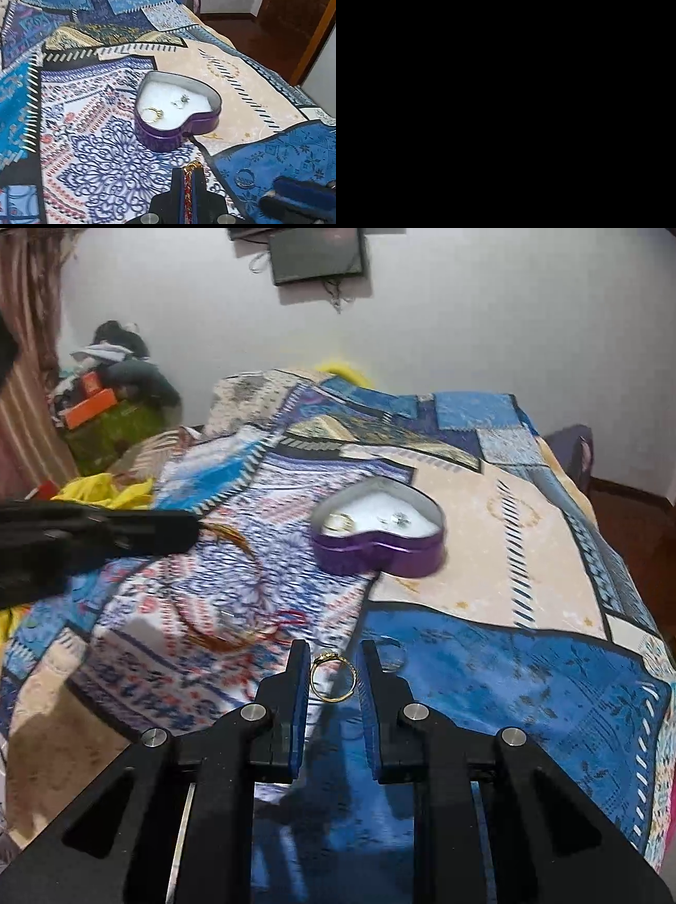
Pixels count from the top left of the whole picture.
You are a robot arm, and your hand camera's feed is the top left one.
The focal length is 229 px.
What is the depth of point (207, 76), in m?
0.342
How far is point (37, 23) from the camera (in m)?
0.418
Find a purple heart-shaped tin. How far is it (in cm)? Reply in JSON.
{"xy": [178, 114], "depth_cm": 26.0}
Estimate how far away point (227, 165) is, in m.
0.232
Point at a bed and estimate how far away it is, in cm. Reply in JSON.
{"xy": [3, 109], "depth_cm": 20.3}
